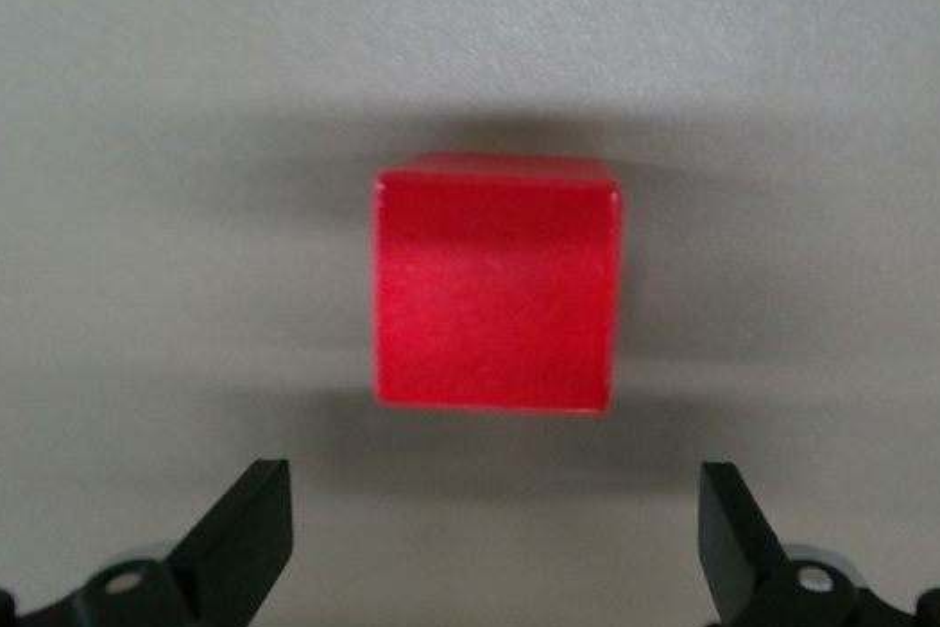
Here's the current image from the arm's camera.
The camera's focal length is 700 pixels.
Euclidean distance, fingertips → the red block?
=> 6.2 cm
